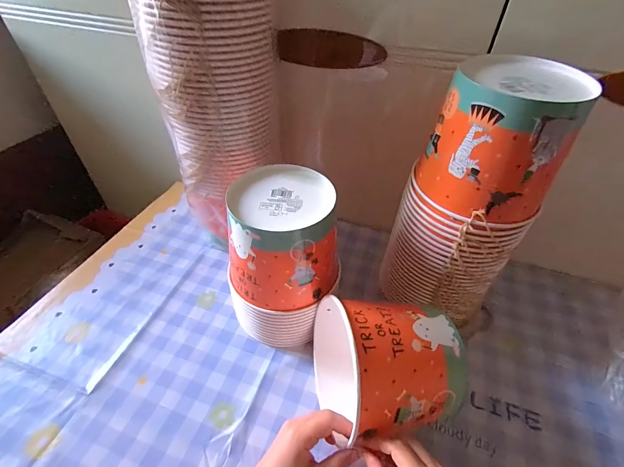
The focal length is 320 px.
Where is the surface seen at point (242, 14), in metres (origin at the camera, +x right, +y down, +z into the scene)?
(-0.082, -0.260, 0.379)

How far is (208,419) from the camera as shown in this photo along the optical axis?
16.01 inches

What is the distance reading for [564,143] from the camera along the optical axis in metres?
0.315

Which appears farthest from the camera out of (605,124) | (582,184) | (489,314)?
(582,184)

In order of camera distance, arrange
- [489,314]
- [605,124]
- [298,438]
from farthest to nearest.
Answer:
1. [605,124]
2. [489,314]
3. [298,438]

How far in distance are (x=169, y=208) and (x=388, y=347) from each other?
1.890 feet

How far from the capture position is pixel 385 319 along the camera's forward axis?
0.347 meters

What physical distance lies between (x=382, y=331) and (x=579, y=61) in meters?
1.092

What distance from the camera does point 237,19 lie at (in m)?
0.379

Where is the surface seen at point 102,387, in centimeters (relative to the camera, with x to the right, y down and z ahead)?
(-28.0, 20.6, 42.8)

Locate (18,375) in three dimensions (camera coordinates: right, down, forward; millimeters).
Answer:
(-396, 192, 432)

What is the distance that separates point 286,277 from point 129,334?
0.933 feet

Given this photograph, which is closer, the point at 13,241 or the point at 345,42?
the point at 345,42

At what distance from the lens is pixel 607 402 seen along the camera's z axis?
413 millimetres

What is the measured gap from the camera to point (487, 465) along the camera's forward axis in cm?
38.2

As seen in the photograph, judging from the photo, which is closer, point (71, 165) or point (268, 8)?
point (268, 8)

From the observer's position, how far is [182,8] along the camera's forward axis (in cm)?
34.9

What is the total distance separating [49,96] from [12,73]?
8.2 centimetres

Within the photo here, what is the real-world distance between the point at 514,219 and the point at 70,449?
57.6 centimetres

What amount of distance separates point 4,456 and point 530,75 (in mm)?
719

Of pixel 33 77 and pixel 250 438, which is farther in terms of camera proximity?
pixel 33 77

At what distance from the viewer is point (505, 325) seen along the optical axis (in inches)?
20.41

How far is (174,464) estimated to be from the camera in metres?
0.369
